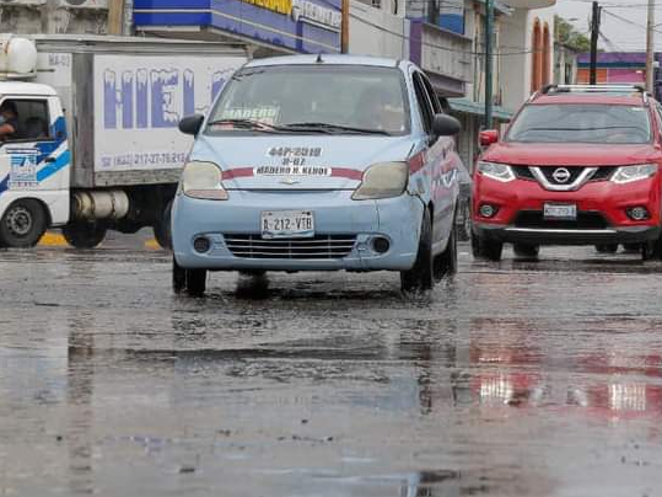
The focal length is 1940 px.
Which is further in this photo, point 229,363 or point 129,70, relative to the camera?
point 129,70

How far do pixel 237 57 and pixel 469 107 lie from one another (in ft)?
123

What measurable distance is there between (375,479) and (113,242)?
81.4 feet

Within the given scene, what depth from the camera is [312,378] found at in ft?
27.1

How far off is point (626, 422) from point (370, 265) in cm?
602

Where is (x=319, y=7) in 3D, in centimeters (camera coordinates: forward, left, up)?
(4782, 27, 590)

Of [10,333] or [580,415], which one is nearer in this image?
[580,415]

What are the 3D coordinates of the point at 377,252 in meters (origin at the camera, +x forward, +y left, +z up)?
(12.84, -0.31, -0.03)

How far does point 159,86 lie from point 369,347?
48.7ft

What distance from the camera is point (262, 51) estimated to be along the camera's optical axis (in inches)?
1756

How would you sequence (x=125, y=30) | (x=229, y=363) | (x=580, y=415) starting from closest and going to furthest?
(x=580, y=415) → (x=229, y=363) → (x=125, y=30)

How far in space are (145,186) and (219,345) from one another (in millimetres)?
15090

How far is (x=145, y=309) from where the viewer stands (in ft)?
39.5

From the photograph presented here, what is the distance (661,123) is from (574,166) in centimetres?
208

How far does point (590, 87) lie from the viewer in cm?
2005

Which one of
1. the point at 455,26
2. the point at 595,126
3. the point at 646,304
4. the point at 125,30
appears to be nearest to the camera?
the point at 646,304

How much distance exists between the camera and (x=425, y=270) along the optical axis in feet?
43.9

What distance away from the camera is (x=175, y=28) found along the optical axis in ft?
128

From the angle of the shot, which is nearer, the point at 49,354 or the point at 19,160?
the point at 49,354

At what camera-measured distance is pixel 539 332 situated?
1066 centimetres

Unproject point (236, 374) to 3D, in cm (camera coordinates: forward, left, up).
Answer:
(840, 41, -54)

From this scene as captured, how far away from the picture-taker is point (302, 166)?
1287cm

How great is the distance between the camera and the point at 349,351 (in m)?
9.49
